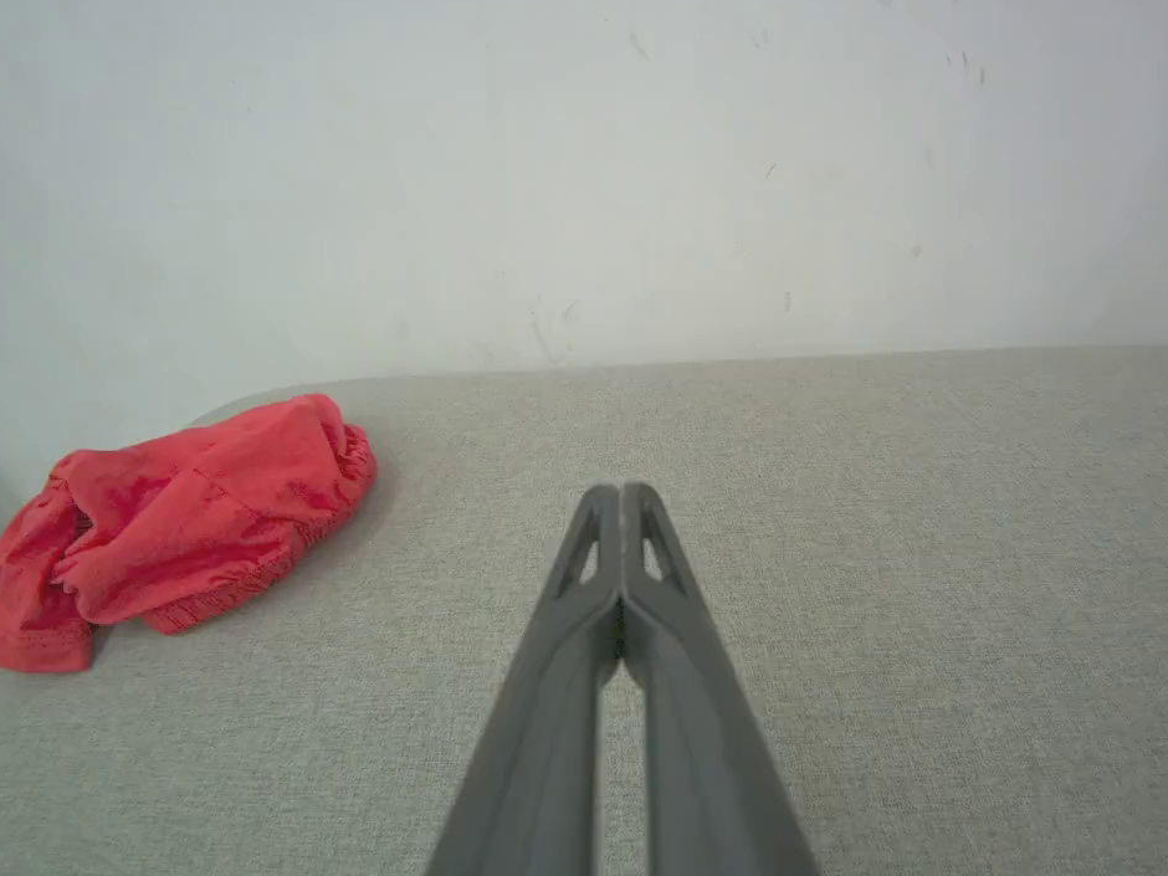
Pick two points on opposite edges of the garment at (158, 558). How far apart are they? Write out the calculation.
True span ≈ 9.7 cm
Edges: (116, 450), (186, 630)
Span in pixels = √((186 - 116)² + (630 - 450)²) = 193 px
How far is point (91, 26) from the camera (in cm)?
49.3
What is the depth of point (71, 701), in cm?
26.8
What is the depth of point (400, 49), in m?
0.511
